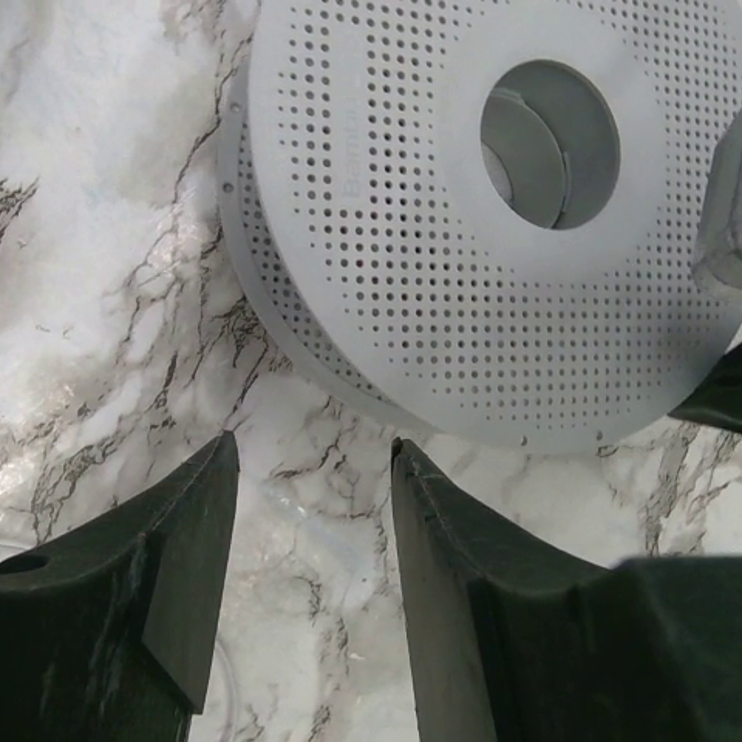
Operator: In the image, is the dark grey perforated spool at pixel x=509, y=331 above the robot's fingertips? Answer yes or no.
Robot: yes
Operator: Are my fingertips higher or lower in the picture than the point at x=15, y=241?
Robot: lower
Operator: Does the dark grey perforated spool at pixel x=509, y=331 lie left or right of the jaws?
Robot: right
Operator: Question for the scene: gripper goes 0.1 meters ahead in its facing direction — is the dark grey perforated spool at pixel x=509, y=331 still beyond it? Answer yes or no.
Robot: no
